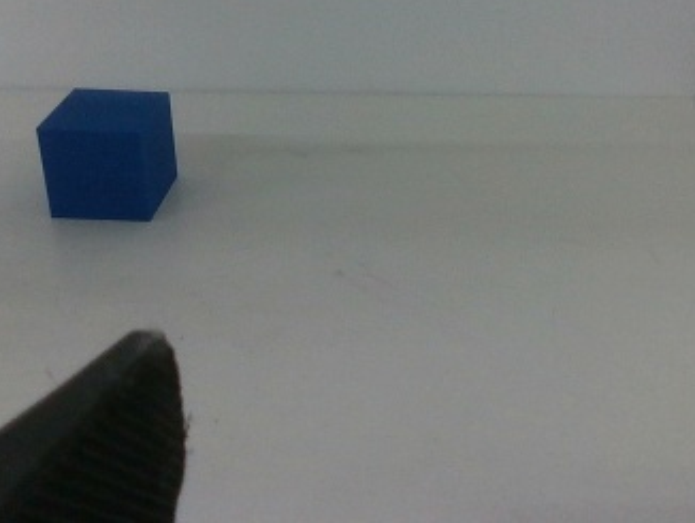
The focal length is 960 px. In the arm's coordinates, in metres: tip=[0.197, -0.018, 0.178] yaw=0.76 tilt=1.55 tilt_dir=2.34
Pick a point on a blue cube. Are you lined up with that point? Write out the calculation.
Blue cube: pixel (109, 154)
Going straight down, the gripper lands: below the picture
Gap right in the picture ≈ -0.165 m
Gap up in the picture ≈ 0.343 m
Picture right, in the arm's axes = (cos(yaw), sin(yaw)) = (cos(0.76), sin(0.76)) = (0.725, 0.689)
Picture up, in the arm's axes = (-sin(yaw), cos(yaw)) = (-0.689, 0.725)
Move = gap right · picture right + gap up · picture up = -0.165 · (0.725, 0.689) + 0.343 · (-0.689, 0.725) = (-0.356, 0.135) m
New position = tip + move = (0.197, -0.018) + (-0.356, 0.135) = (-0.159, 0.117) m
Length of the move = √((-0.356)² + 0.135²) = 0.381 m
Lined up (within 0.02 m)? 0.381 ≥ 0.02, so no
